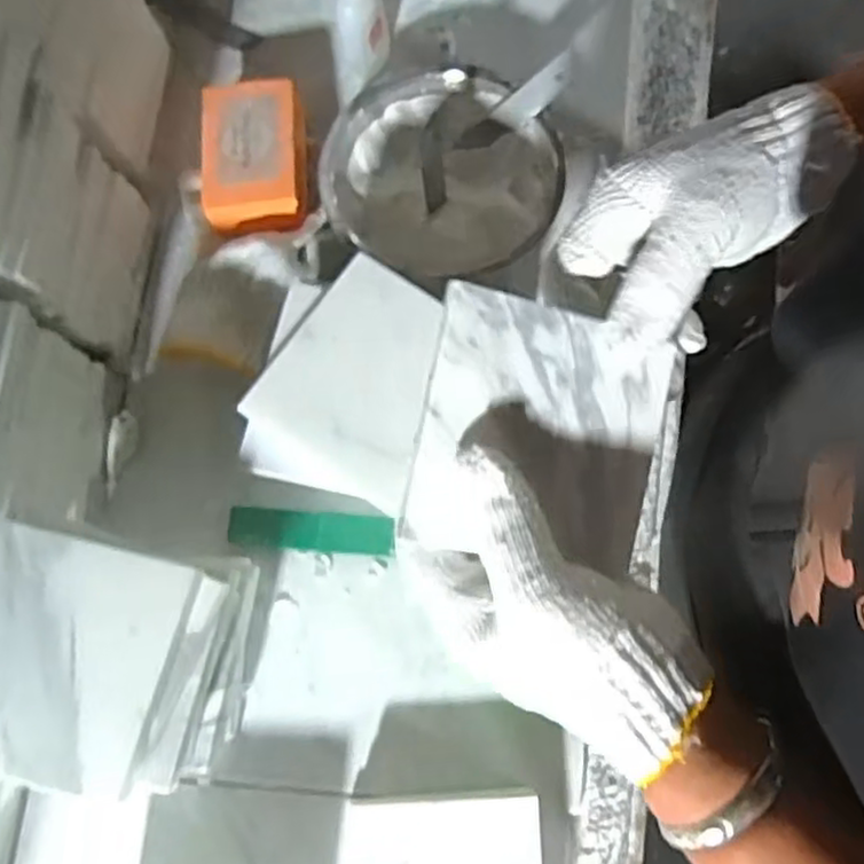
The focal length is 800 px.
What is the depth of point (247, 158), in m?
0.495
